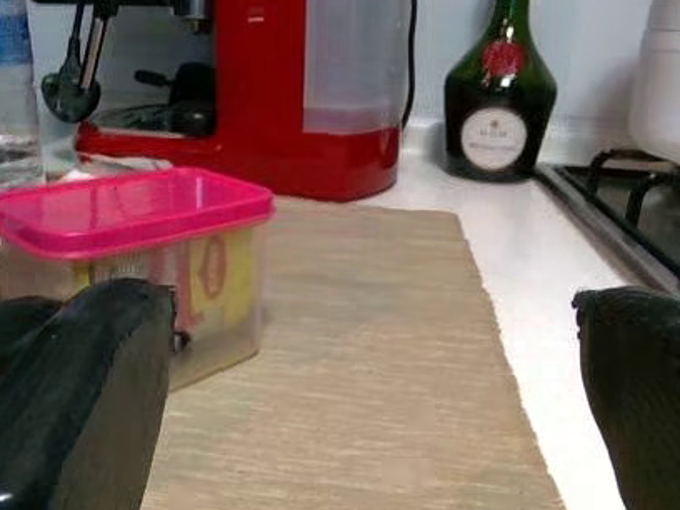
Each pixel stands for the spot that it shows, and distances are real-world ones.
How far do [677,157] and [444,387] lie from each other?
1.138 feet

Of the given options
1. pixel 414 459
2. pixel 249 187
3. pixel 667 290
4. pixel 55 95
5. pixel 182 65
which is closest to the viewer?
pixel 414 459

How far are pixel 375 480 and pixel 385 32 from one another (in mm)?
380

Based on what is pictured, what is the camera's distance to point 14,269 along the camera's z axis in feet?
0.687

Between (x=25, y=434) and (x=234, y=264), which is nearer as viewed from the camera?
(x=25, y=434)

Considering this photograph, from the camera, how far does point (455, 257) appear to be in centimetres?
40.4

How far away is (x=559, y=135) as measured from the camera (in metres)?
0.692

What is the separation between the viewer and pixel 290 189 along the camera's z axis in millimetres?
509

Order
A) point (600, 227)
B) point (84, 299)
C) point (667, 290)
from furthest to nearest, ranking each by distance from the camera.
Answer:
point (600, 227) → point (667, 290) → point (84, 299)

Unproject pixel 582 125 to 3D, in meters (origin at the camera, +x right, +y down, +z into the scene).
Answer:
(0.250, -0.133, 0.694)

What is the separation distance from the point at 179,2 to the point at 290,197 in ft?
0.644

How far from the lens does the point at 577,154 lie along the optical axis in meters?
0.680

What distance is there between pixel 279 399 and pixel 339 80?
12.06 inches

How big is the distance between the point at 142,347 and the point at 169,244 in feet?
0.454

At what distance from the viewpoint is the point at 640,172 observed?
59.7 cm

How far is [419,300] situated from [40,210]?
7.28 inches

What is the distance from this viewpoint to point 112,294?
0.086 m

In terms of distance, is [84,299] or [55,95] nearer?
[84,299]

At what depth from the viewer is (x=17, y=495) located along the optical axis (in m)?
0.055

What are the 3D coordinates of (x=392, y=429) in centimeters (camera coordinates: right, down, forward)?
(1.8, 5.9, 22.9)

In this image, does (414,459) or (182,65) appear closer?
(414,459)

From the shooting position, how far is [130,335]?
0.254 feet

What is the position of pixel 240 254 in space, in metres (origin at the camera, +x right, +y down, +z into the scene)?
(-0.036, 0.000, 0.243)
